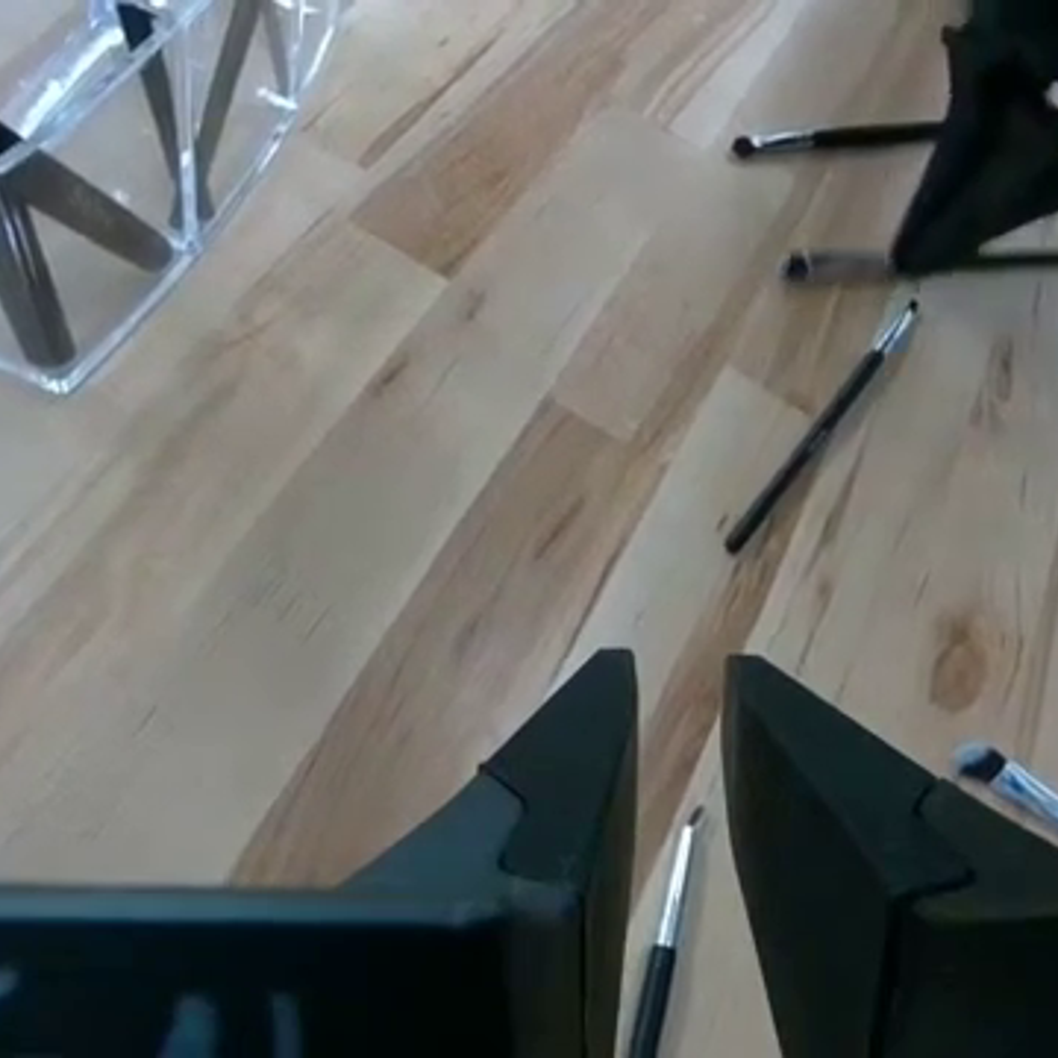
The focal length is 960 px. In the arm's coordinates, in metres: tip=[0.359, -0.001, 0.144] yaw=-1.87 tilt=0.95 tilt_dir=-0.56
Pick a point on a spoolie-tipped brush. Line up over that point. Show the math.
Spoolie-tipped brush: pixel (985, 765)
Where the gripper would land: (458, 914)
Gap right in the picture ≈ 0.149 m
Gap up in the picture ≈ 0.048 m
Picture right, in the arm's axes = (cos(yaw), sin(yaw)) = (cos(-1.87), sin(-1.87)) = (-0.295, -0.956)
Picture up, in the arm's axes = (-sin(yaw), cos(yaw)) = (0.956, -0.295)
Move = gap right * picture right + gap up * picture up = 0.149 * (-0.295, -0.956) + 0.048 * (0.956, -0.295) = (0.002, -0.157) m
New position = tip + move = (0.359, -0.001) + (0.002, -0.157) = (0.361, -0.158) m
Length of the move = sqrt(0.002^2 + (-0.157)^2) = 0.157 m
Lined up already (within 0.02 m)? 0.157 >= 0.02, so no
